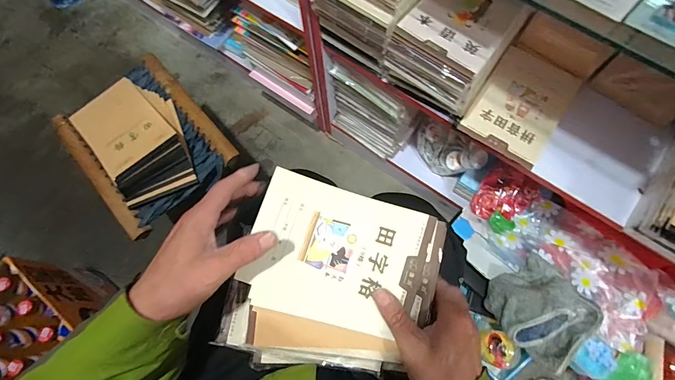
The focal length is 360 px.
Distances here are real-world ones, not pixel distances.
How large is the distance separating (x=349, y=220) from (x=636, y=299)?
0.674 m

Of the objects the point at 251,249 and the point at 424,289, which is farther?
the point at 424,289

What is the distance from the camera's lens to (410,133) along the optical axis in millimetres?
894

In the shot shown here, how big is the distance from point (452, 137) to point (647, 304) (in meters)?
0.499

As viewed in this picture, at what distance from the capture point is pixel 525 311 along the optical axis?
0.638 m

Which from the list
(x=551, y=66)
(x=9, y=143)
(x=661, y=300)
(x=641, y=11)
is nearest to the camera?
(x=641, y=11)

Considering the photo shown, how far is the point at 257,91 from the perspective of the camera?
107.1 centimetres

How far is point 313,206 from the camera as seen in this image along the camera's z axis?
1.328 ft

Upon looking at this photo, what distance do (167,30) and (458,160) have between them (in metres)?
0.991

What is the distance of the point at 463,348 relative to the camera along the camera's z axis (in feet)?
1.137

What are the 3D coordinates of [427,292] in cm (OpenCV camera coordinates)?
(9.6, 10.9, 38.1)

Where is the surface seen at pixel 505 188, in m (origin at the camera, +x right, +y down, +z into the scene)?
(0.369, -0.003, 0.788)

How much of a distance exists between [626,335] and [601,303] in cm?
6.9

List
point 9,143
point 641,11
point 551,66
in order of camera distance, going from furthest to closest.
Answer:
point 9,143 > point 551,66 > point 641,11

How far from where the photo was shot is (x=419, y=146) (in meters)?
0.891

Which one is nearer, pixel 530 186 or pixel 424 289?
pixel 424 289

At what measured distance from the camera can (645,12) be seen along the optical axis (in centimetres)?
32.5

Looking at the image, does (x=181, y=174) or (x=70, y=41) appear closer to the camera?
(x=181, y=174)

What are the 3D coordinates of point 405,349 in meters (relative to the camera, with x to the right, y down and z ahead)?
(0.066, 0.155, 0.347)

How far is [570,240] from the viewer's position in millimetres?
773

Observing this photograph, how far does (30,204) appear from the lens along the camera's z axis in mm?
1022

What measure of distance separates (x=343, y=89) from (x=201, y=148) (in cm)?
33.6

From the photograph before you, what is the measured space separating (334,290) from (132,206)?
46.4 centimetres
